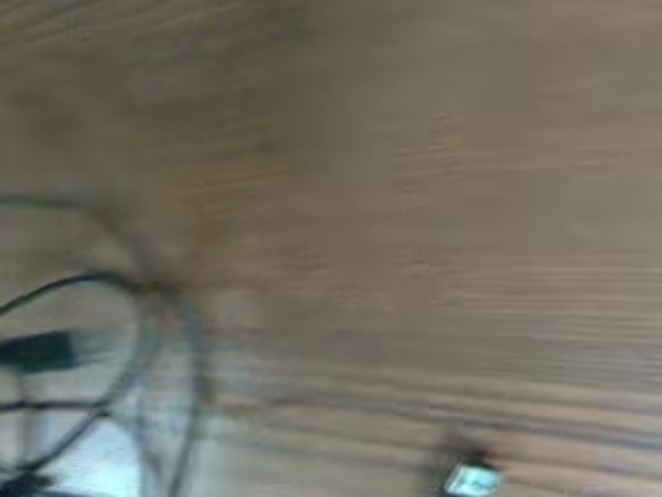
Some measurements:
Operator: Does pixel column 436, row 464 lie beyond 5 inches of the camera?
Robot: Yep.
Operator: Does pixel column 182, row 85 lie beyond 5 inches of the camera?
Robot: Yep.
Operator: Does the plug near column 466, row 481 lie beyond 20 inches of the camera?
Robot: Nope.
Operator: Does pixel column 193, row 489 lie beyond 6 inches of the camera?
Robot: Yep.
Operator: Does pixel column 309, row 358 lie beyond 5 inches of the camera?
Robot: Yep.
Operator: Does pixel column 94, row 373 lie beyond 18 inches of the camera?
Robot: Nope.
